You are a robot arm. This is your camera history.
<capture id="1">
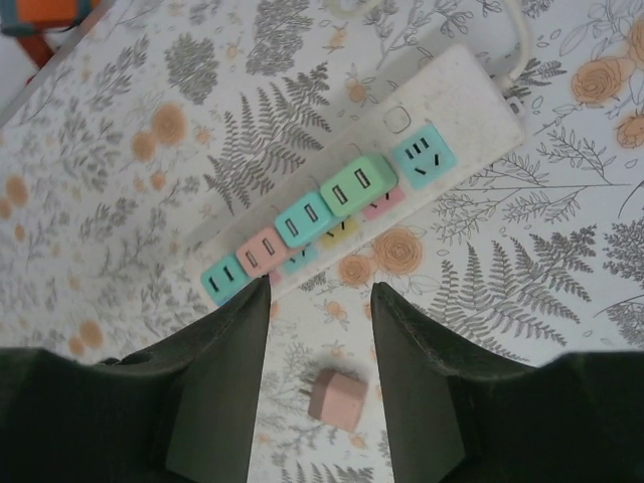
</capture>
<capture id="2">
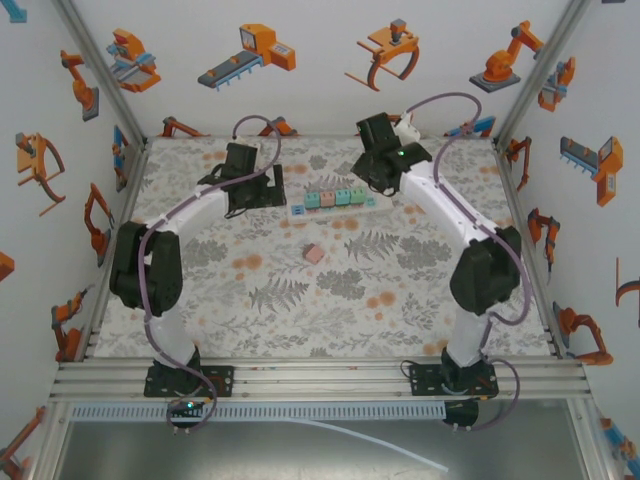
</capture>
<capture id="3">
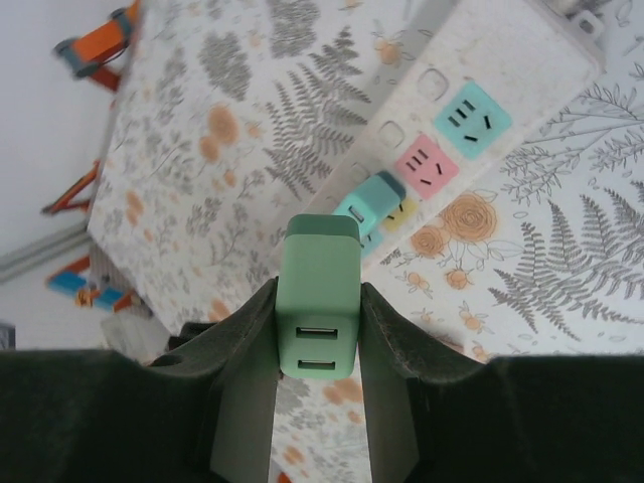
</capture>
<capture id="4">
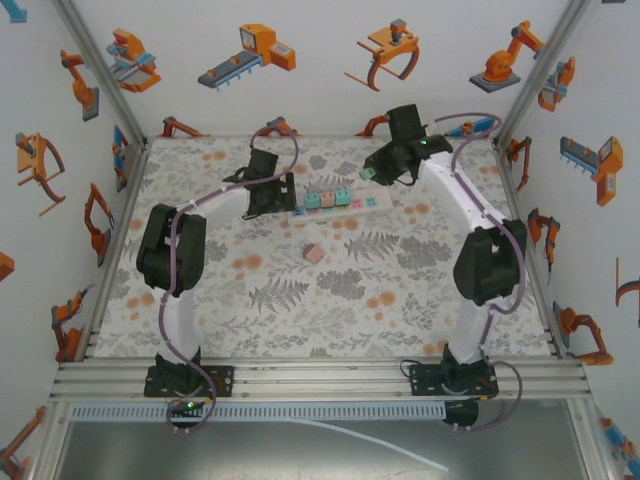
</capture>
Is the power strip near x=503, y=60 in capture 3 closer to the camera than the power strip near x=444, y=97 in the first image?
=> yep
